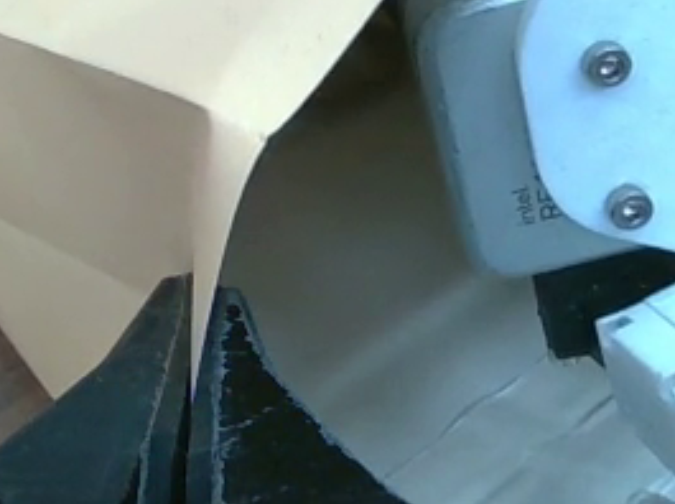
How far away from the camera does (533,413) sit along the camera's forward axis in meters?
0.35

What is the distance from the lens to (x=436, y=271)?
36.7 centimetres

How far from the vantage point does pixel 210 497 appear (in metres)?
0.08

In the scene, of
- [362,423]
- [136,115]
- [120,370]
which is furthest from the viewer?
[362,423]

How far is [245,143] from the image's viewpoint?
11.6 cm

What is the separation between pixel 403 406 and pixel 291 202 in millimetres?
81

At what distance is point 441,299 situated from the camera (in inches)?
14.35

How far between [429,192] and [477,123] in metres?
0.25

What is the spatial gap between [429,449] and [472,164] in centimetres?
23.6

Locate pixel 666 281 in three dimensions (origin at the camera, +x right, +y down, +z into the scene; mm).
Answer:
(42, 3, 133)

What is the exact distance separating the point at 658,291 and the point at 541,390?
23.1cm

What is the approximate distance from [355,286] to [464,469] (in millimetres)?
71

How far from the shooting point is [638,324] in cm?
12.9

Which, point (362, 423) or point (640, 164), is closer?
point (640, 164)

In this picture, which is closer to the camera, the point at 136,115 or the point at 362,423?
the point at 136,115

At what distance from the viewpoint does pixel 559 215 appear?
127 millimetres

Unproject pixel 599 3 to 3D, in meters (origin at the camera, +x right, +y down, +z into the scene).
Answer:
(0.030, -0.028, 0.113)

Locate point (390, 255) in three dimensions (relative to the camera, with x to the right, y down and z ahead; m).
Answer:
(0.019, 0.001, 0.365)

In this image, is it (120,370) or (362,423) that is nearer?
(120,370)

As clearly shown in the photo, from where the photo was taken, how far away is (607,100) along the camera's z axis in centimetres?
11.7

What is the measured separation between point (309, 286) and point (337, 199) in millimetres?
34

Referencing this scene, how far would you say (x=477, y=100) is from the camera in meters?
0.12

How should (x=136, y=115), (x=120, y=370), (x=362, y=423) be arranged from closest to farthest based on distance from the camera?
(x=120, y=370) < (x=136, y=115) < (x=362, y=423)
